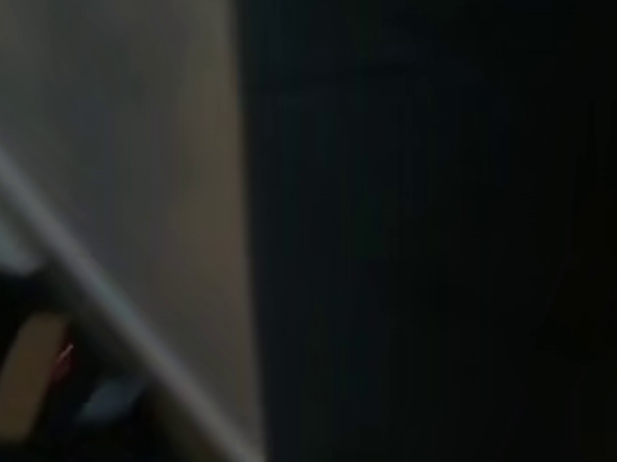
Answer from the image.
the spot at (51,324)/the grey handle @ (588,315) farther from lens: the spot at (51,324)
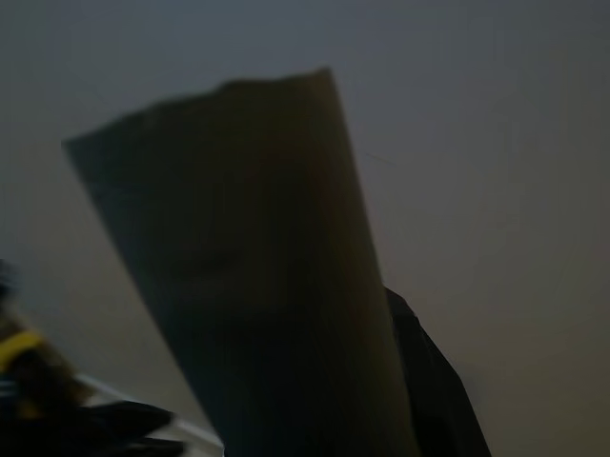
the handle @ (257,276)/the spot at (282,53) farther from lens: the spot at (282,53)
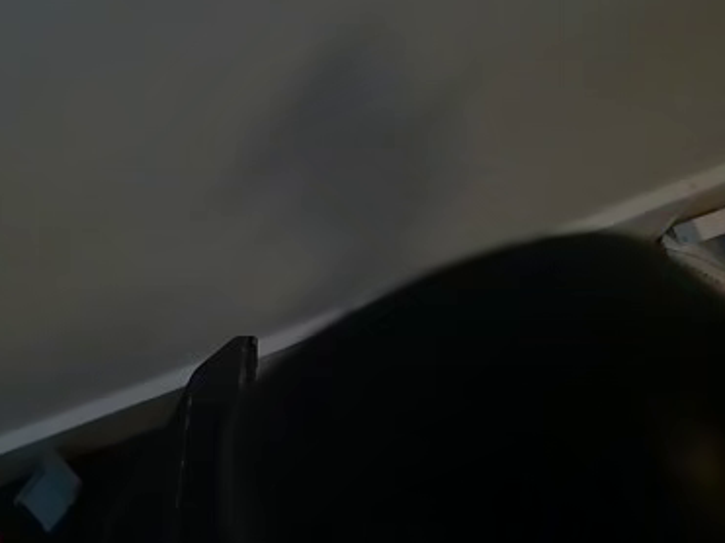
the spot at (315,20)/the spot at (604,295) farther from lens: the spot at (315,20)
